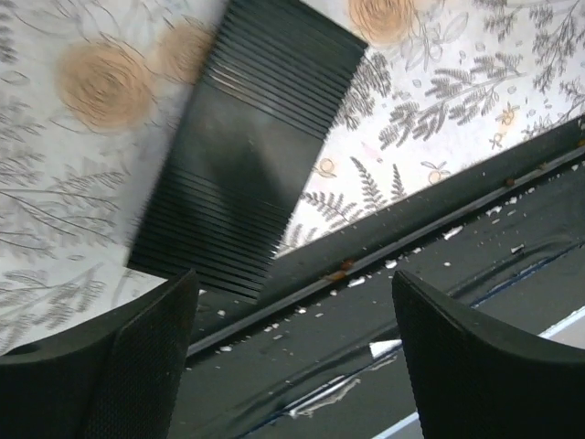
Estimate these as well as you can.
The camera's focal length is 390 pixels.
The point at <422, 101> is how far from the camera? 230 millimetres
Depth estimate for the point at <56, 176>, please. 185 millimetres
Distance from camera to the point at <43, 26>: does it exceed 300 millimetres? no
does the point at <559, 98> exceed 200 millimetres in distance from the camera yes
